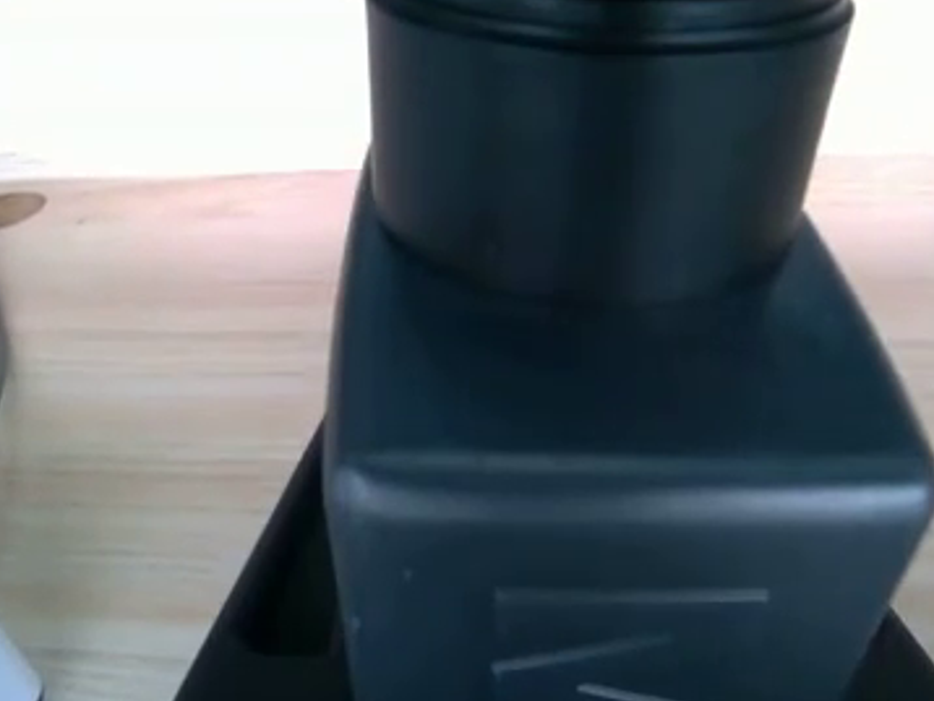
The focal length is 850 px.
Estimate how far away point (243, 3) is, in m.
0.362
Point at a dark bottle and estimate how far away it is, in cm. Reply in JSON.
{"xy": [635, 478], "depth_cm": 5.1}
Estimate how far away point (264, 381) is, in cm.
27.2
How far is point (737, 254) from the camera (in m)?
0.061
